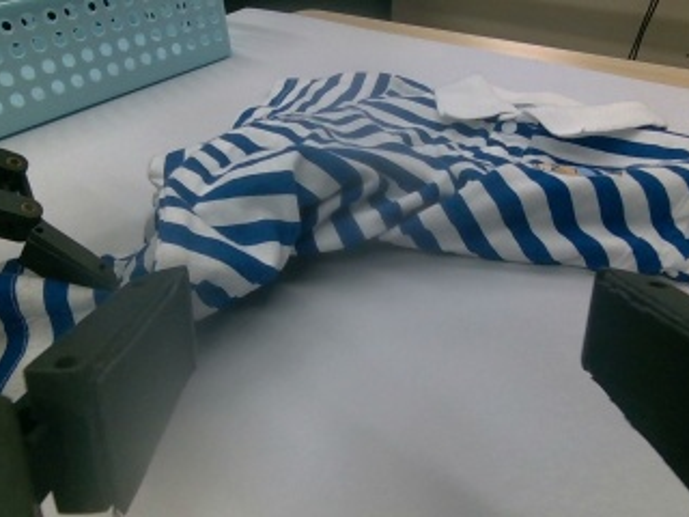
Comparing how far the point at (102, 59) and the point at (319, 212) are from the camera, the nearer is the point at (319, 212).
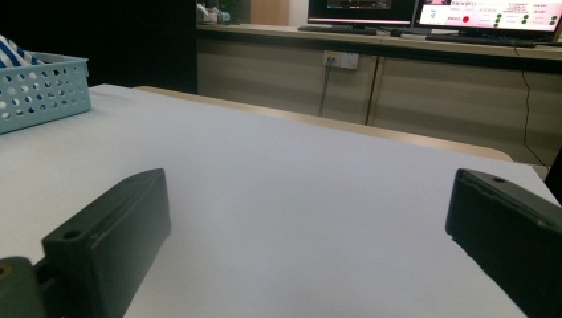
Comparing how far the point at (96, 45) and the point at (175, 119) are from the camera, the nearer is the point at (175, 119).
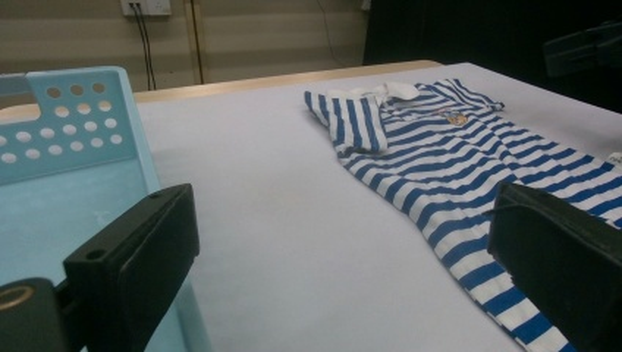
Comparing how far the point at (151, 77) and the point at (8, 129) are from the camera, the nearer is the point at (8, 129).
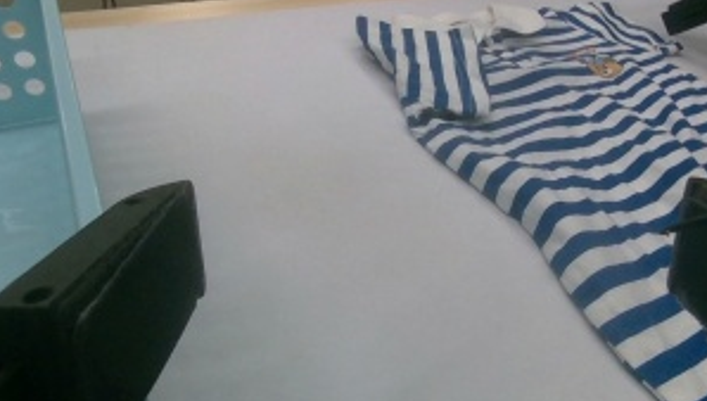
Comparing how far the point at (243, 378) and the point at (371, 228) are from the camera, the nearer is the point at (243, 378).
